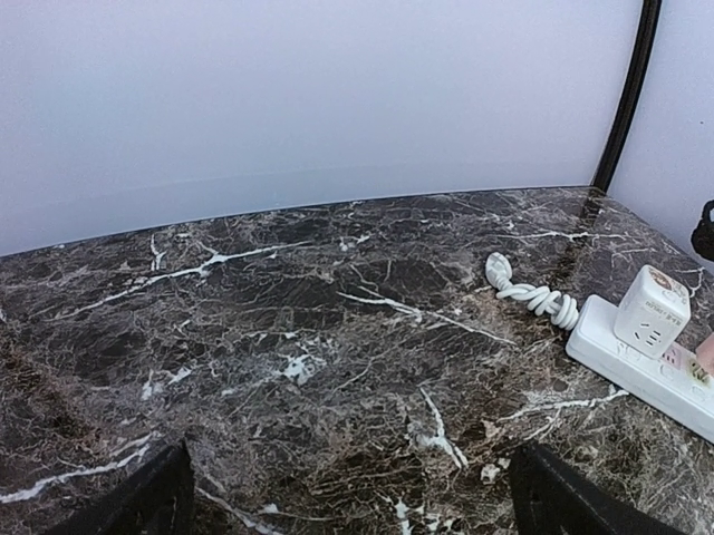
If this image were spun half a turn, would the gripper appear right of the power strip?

Yes.

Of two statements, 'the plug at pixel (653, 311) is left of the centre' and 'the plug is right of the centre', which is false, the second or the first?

The first.

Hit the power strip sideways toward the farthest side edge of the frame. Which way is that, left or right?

Left.

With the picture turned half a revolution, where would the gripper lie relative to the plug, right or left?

Right.

